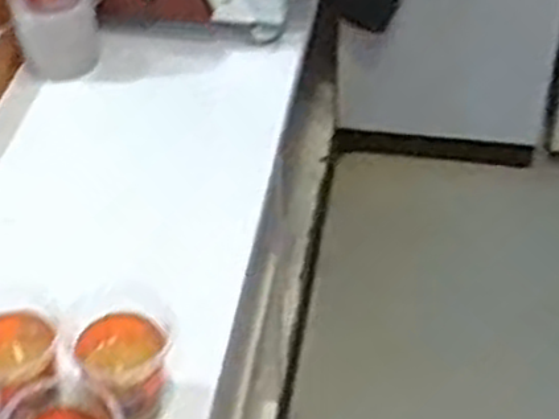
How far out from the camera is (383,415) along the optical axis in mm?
2589

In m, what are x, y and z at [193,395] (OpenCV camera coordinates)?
(-0.074, 0.159, 0.848)

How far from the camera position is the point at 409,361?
2.55m

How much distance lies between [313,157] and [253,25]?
1.01m

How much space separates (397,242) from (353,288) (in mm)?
161

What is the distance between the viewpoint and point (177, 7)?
115.4 centimetres

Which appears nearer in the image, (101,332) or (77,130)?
(101,332)

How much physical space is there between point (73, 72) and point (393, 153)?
4.254 feet

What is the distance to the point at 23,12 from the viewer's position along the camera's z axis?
1.10 meters

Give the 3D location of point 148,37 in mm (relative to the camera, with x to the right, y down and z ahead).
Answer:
(-157, -207, 1177)

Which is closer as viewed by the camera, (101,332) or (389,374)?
(101,332)

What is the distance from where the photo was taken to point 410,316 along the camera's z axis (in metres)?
2.53

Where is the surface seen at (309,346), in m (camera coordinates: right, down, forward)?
(0.073, 0.343, 2.512)

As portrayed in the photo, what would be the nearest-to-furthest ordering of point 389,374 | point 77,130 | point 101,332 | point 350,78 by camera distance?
point 101,332, point 77,130, point 350,78, point 389,374

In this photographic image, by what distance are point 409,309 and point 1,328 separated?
1.80m

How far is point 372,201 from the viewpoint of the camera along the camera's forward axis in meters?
2.42

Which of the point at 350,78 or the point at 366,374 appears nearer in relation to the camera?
the point at 350,78

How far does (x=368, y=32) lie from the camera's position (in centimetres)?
211.2

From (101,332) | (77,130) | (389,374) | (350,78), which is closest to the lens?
(101,332)

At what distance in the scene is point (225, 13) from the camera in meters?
1.15

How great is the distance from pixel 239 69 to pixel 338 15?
1.03 meters

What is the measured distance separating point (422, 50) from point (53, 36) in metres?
1.17

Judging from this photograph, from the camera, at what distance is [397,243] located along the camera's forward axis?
8.081ft
